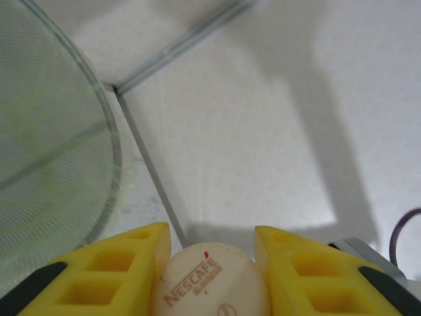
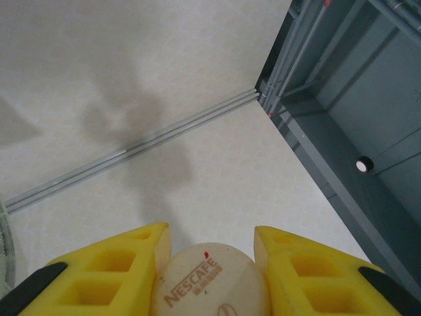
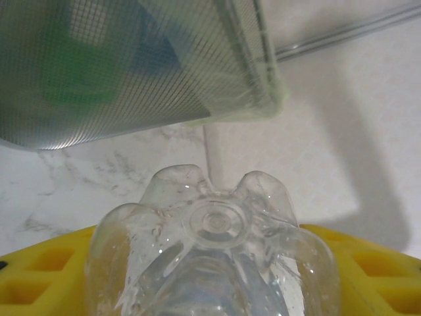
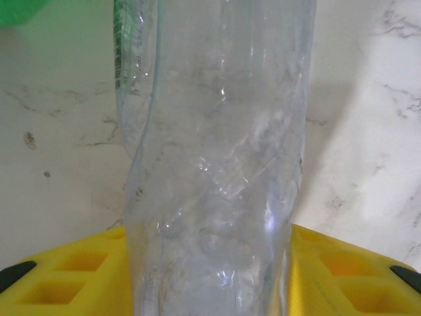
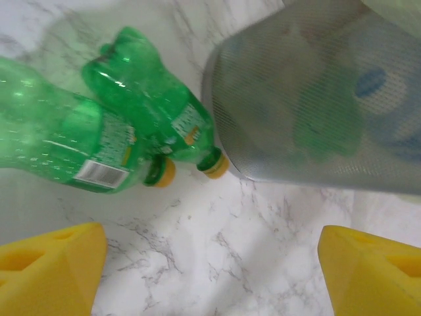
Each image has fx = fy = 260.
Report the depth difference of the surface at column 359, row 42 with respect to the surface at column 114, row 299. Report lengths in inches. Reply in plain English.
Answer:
Something like -1.4 inches.
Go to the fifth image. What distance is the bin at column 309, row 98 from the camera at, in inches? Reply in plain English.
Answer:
Around 8.6 inches.
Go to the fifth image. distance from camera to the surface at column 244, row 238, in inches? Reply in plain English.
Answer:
Around 14.4 inches.
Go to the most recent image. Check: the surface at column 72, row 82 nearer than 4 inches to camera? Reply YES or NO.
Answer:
NO
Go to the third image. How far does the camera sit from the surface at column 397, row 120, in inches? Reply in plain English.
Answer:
I'd estimate 27.4 inches.
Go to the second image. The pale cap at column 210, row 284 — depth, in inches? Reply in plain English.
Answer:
Looks like 3.0 inches.
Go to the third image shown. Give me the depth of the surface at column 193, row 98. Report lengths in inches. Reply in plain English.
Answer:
Its depth is about 7.5 inches.
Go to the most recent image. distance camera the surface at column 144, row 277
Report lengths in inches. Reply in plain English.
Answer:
The depth is 9.7 inches.
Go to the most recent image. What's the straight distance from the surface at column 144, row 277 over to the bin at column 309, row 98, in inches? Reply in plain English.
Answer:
I get 8.8 inches.
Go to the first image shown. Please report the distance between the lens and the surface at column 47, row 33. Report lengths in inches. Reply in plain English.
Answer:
9.3 inches or so.
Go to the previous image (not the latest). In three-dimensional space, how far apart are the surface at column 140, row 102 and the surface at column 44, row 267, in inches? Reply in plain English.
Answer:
They're about 2.9 inches apart.
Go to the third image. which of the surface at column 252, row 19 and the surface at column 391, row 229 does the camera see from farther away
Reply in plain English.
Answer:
Probably the surface at column 391, row 229.
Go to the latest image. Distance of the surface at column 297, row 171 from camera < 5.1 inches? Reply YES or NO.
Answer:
NO
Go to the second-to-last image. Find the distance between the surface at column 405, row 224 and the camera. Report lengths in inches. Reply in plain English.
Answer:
About 5.9 inches.
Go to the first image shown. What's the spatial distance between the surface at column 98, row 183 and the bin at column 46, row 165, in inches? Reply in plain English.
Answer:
Estimated: 3.8 inches.
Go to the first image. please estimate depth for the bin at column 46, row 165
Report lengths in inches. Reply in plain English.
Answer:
Around 10.7 inches.
